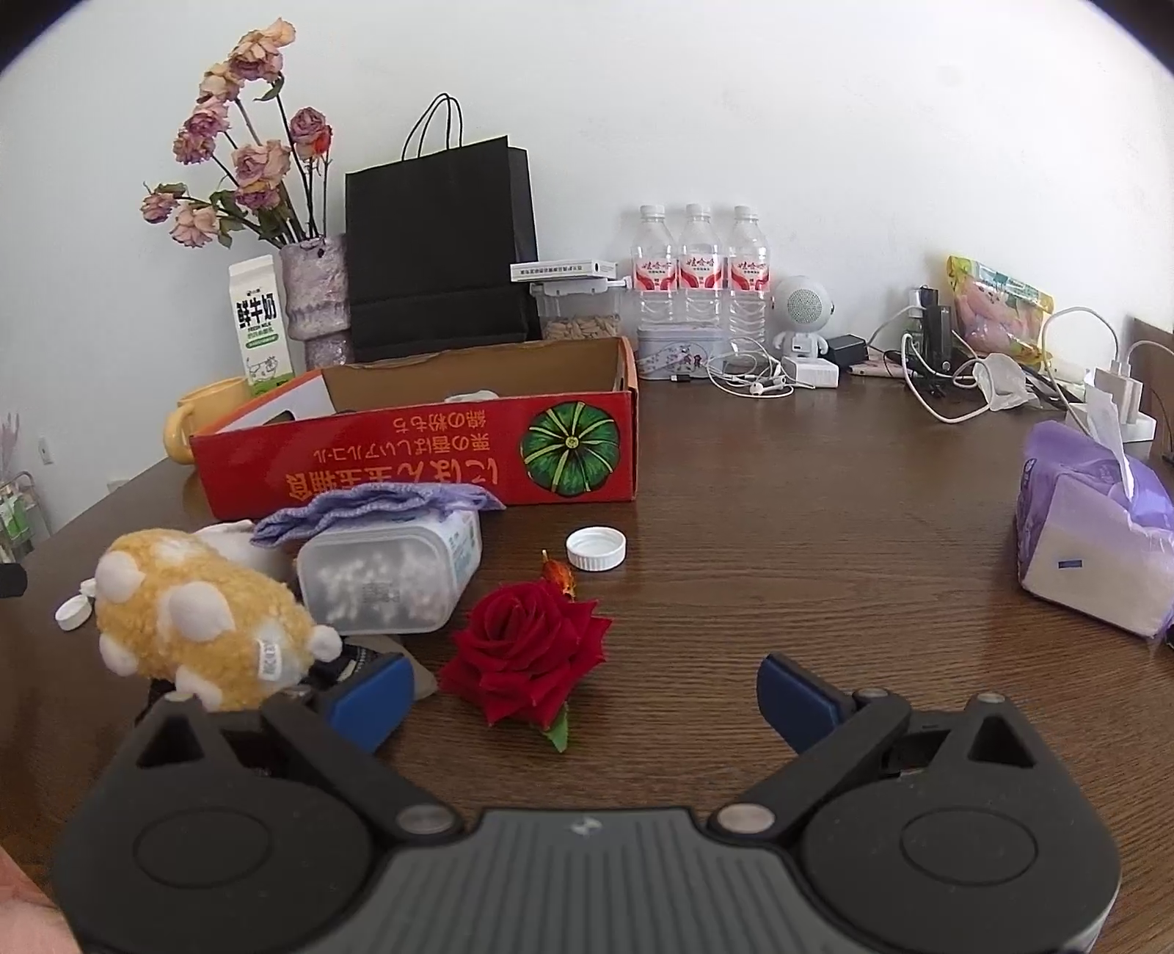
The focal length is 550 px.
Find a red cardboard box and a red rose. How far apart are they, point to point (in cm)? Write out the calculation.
Red cardboard box: pixel (556, 439), depth: about 31.9 cm
Red rose: pixel (527, 643), depth: about 17.8 cm
Difference in the image plane: about 9.1 cm
Depth difference = 31.9 - 17.8 = 14.1 cm
Straight-line distance = sqrt(difference in the image plane^2 + depth difference^2) = sqrt(9.1^2 + 14.1^2) = 16.8 cm
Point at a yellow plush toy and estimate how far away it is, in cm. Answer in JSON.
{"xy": [189, 617], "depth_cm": 13.9}
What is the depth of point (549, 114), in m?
0.608
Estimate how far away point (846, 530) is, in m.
0.293
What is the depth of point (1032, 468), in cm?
23.6
